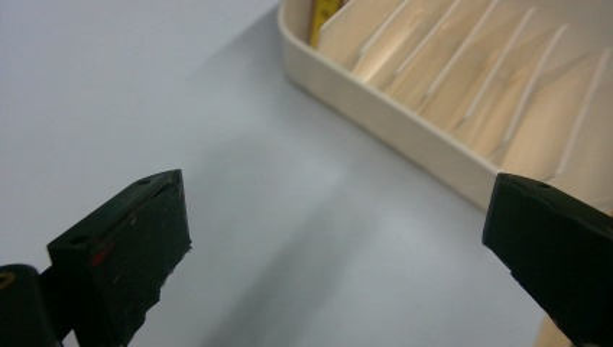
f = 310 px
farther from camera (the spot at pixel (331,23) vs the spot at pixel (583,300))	The spot at pixel (331,23)
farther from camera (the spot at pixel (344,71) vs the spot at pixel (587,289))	The spot at pixel (344,71)
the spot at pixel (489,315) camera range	19.3 centimeters
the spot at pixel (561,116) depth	22.2 centimeters
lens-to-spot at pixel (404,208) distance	21.6 centimeters
